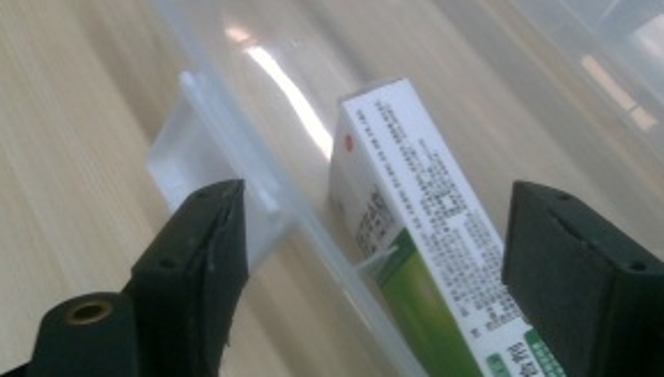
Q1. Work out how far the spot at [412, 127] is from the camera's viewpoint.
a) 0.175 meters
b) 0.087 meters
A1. a) 0.175 meters

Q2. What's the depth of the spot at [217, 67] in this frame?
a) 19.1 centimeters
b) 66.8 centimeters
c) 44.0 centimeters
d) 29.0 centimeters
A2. d) 29.0 centimeters

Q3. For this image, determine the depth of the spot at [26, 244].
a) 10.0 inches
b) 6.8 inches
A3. a) 10.0 inches

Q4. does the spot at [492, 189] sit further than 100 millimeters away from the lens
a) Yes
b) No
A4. a) Yes

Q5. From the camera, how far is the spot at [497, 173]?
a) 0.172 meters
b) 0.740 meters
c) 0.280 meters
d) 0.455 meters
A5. c) 0.280 meters

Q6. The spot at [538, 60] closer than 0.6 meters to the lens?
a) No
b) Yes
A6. b) Yes

